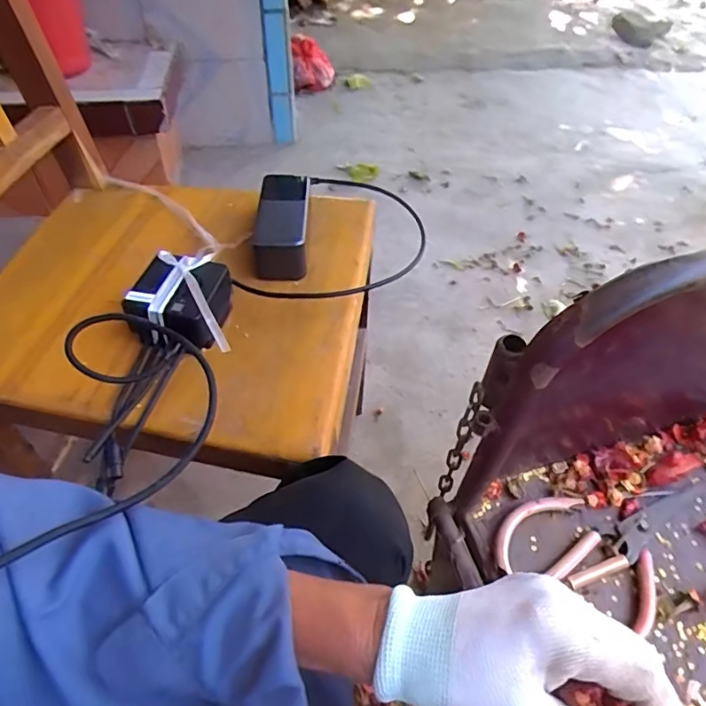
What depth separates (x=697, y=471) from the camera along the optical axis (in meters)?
0.43

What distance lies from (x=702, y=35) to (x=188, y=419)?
2787 mm

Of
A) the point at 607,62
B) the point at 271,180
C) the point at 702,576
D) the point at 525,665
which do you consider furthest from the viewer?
the point at 607,62

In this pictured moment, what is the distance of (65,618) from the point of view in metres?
0.29

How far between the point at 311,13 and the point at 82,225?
1.85m

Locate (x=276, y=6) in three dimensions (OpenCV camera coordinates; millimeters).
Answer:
(-191, -864, 1303)

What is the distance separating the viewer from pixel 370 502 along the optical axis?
37.6 centimetres

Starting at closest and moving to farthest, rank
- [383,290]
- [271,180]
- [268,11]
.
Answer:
[271,180] → [383,290] → [268,11]

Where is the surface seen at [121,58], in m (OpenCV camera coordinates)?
(-0.606, -0.774, 1.370)

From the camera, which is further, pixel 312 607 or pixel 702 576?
pixel 702 576

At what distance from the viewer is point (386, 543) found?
35.7 cm

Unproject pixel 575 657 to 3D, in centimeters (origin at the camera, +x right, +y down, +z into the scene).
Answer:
(9.4, 12.9, 22.0)

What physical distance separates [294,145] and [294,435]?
136.3cm

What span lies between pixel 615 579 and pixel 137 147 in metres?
1.27

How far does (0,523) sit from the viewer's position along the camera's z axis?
29.1 cm

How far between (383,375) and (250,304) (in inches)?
20.23

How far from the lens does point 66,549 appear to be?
0.30 metres

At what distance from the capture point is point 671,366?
0.51 meters

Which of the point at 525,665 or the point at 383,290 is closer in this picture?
the point at 525,665

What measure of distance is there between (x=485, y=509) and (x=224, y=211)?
0.49 meters

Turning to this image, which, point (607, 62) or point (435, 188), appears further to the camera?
point (607, 62)

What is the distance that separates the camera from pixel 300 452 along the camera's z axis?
430 mm

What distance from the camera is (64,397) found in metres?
0.46
